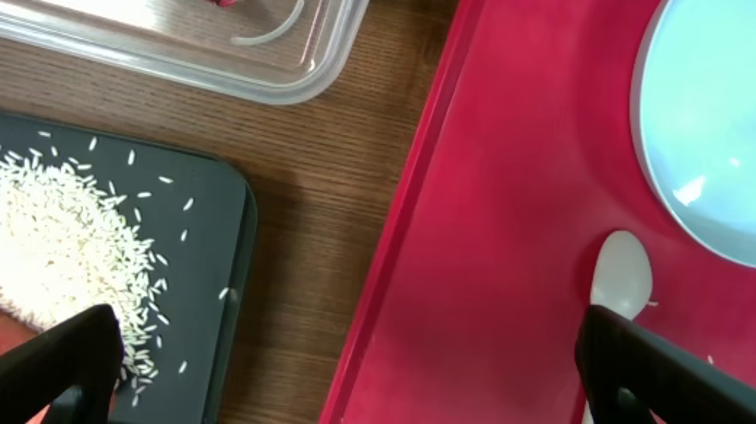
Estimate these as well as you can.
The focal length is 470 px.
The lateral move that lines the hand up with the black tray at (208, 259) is 7 centimetres left.
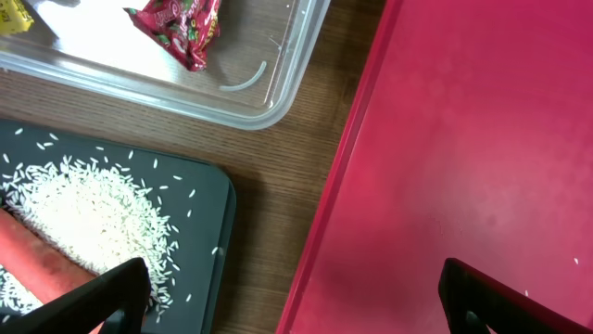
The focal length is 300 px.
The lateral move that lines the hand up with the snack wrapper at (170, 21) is 8 centimetres left.
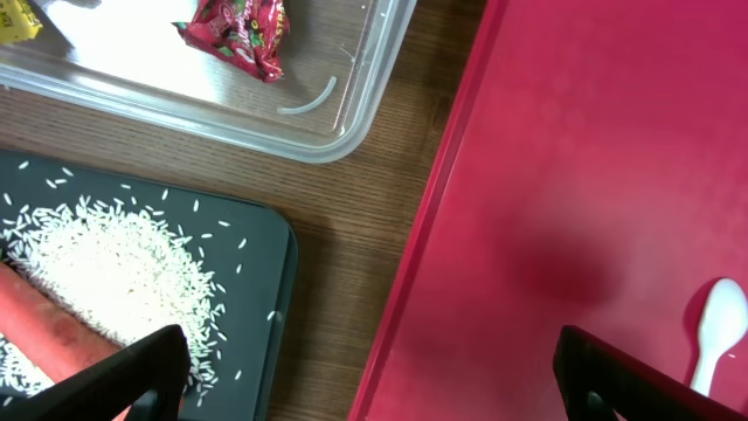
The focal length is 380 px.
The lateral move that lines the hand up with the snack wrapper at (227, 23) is 7 centimetres left.
